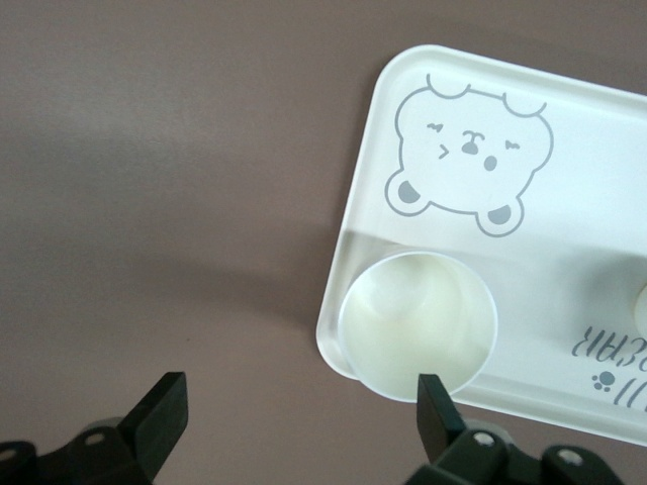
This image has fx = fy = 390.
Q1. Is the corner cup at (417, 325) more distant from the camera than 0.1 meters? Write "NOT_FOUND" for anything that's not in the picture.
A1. Yes

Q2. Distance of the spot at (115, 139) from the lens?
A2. 0.262 meters

